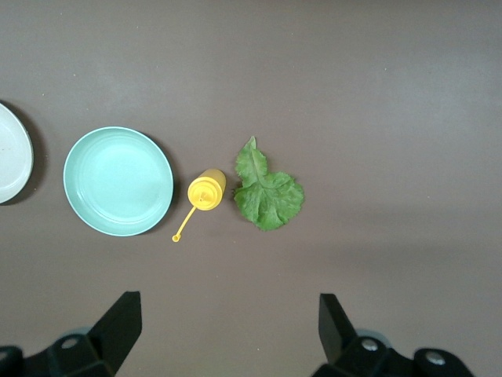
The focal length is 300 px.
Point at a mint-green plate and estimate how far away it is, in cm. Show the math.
Position in the image: (118, 176)
Endpoints: (118, 126), (118, 236)
Size in pixels = 236 - 126 = 110 px
True size ~ 19.8 cm
Distance from the camera = focal length * true size / size in pixels = 300 * 19.8 / 110 = 54.0 cm
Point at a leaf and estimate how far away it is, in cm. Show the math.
Position in the image: (269, 199)
Endpoints: (236, 163), (290, 219)
Size in pixels = sqrt((290 - 236)**2 + (219 - 163)**2) = 78 px
True size ~ 14.3 cm
Distance from the camera = focal length * true size / size in pixels = 300 * 14.3 / 78 = 55.0 cm
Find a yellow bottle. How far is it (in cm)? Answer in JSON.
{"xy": [206, 190], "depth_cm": 41.0}
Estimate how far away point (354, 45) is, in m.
0.51
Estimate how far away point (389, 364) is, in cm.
9.8
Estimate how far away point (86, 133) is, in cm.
55.1
